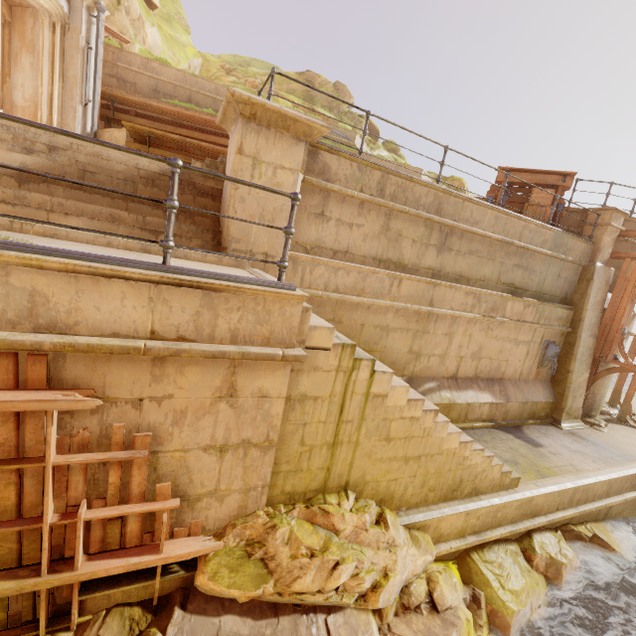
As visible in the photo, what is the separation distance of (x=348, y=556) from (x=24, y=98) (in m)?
15.4

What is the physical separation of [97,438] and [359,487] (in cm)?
349

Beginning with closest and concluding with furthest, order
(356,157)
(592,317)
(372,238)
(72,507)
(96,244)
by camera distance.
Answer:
1. (72,507)
2. (96,244)
3. (356,157)
4. (372,238)
5. (592,317)

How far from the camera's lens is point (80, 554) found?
3.20 m

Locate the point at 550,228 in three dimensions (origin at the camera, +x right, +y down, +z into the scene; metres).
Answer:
(6.65, -2.58, 9.12)

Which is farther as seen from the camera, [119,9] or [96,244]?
[119,9]

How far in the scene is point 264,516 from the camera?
4.07 m

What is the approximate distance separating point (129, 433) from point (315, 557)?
107 inches

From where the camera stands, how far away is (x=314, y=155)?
609 cm

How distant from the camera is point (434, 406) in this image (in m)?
5.04

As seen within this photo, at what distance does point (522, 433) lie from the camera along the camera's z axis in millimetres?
9234

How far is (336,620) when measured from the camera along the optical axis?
4.03 metres

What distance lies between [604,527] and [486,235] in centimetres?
799

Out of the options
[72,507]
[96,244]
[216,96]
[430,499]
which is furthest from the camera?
[216,96]

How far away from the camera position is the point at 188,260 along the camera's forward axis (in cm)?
493

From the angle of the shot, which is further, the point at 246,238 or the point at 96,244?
the point at 246,238

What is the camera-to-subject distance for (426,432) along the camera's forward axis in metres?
5.03

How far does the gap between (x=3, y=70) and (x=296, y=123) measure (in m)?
11.9

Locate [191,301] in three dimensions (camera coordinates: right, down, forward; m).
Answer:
(-1.25, -0.16, 3.13)

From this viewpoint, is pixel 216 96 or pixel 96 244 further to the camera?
pixel 216 96

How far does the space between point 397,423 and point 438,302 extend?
419cm

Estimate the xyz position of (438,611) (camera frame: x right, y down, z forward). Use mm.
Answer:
(1824, 4437, 4805)

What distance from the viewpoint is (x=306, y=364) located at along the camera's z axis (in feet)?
12.7
